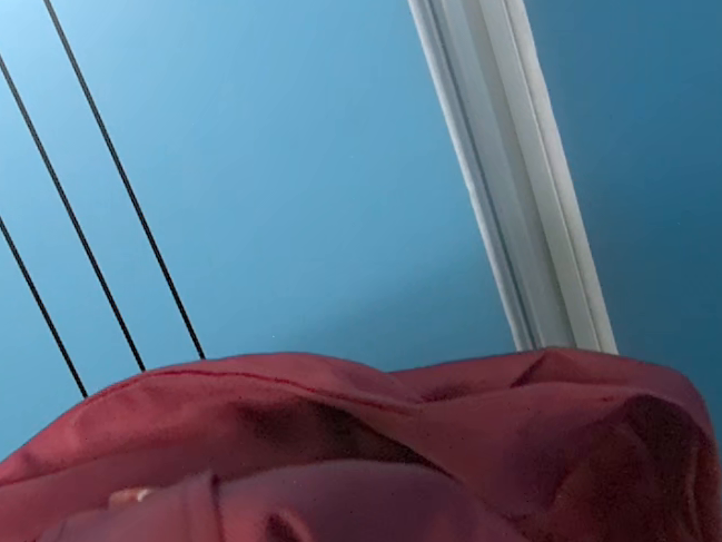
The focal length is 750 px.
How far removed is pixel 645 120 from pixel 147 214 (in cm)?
24.5

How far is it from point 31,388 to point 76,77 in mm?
170

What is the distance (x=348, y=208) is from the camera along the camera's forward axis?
44.6 cm

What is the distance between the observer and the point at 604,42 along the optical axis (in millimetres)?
354

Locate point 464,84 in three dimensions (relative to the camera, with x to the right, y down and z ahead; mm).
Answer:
(50, -94, 423)

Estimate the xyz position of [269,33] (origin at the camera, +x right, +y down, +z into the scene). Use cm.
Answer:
(-5.3, -12.1, 40.6)

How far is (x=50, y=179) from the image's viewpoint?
384 millimetres

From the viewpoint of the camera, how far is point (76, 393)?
417 millimetres

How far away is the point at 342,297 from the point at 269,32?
0.494ft

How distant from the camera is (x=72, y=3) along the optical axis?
36.7 cm

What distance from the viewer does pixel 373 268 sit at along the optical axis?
0.46 meters

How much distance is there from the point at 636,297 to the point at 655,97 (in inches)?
4.58

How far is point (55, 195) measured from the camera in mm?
387

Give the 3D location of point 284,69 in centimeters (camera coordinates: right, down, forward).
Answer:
(-4.6, -10.4, 41.3)

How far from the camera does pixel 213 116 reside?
406 mm

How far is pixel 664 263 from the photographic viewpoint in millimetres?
387
